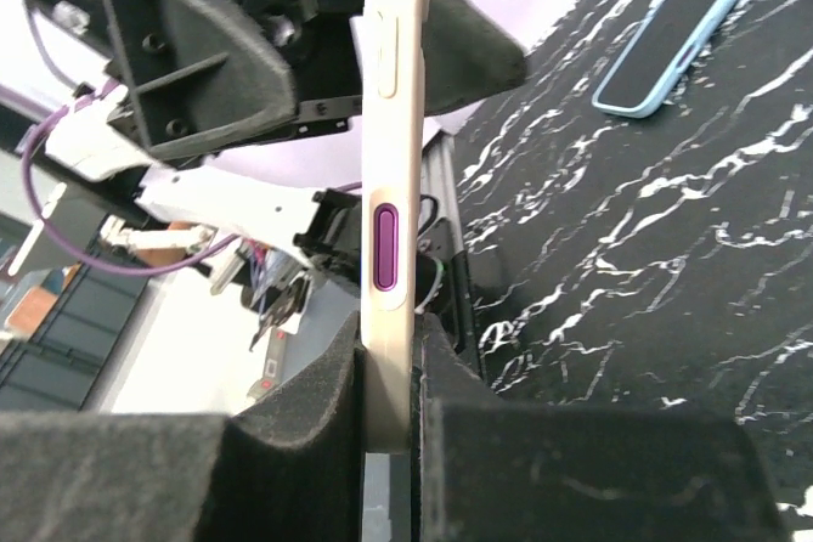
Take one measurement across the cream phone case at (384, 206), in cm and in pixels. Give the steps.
Actual span: about 1.2 cm
Edge pixels: (364, 206), (419, 208)
Apparent span = sqrt((419 - 364)^2 + (208 - 206)^2) = 55 px
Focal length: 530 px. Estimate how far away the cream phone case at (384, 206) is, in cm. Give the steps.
Distance from the camera = focal length * actual span / apparent span = 530 * 1.2 / 55 = 11.6 cm
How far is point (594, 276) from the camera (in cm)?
37.9
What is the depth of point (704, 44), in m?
0.399
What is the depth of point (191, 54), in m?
0.178
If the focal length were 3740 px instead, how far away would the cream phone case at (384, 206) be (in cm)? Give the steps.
Distance from the camera = focal length * actual span / apparent span = 3740 * 1.2 / 55 = 81.6 cm
